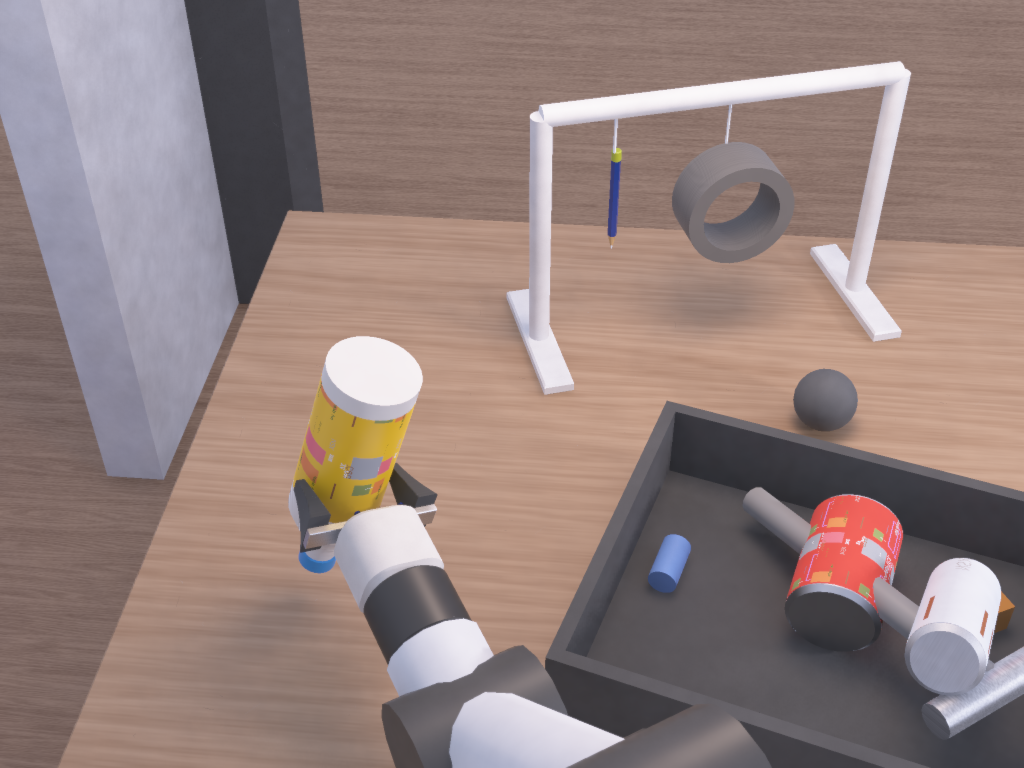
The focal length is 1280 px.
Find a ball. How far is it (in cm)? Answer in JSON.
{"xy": [825, 400], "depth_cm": 117.3}
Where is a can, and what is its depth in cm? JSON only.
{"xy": [954, 627], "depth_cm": 86.4}
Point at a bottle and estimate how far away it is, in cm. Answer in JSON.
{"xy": [355, 431], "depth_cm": 89.1}
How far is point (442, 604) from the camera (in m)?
0.863
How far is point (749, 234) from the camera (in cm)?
124.5
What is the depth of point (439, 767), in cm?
77.8
